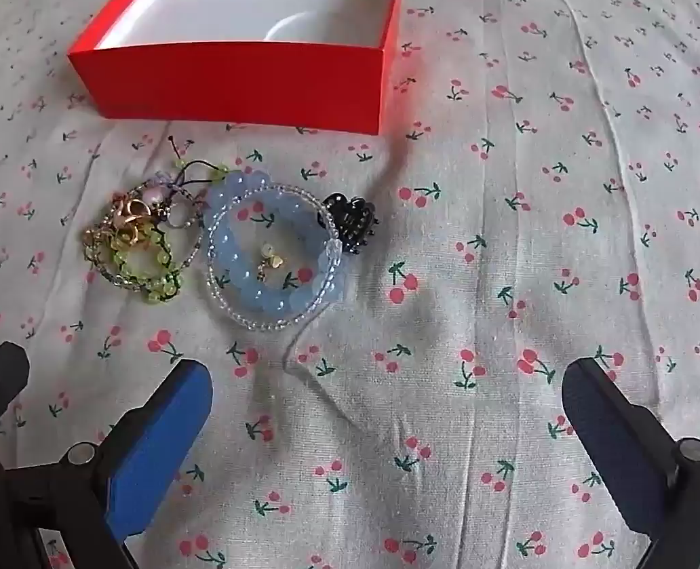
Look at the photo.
How far is pixel (469,486) to pixel (127,366)? (in millimetres) 146 millimetres.
Range to pixel (469,486)? (in millimetres) 134 millimetres.
how far is pixel (454,209) from pixel (70,232) in real life
(in millimetres) 201 millimetres.
Depth order question: does pixel (221,537) come after pixel (454,209) going away from the camera? (yes/no) No.
Range to pixel (168,311)? (in millimetres) 174 millimetres.
